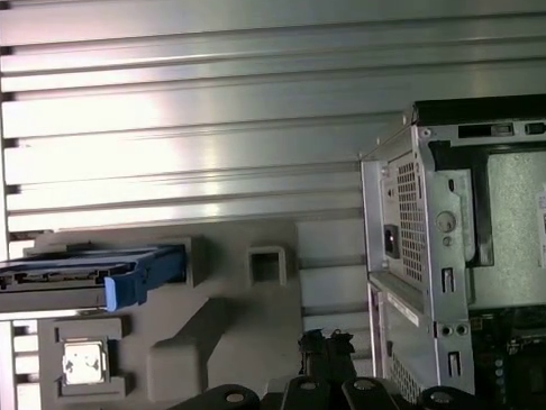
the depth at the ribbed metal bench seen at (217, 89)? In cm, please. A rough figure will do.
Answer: 38 cm
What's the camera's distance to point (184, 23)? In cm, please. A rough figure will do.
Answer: 38 cm
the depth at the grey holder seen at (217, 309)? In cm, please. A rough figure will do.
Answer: 35 cm
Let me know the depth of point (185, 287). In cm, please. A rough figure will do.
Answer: 37 cm
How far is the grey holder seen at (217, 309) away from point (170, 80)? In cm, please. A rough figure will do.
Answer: 19 cm
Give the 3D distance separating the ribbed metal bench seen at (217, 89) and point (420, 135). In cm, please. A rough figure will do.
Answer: 22 cm
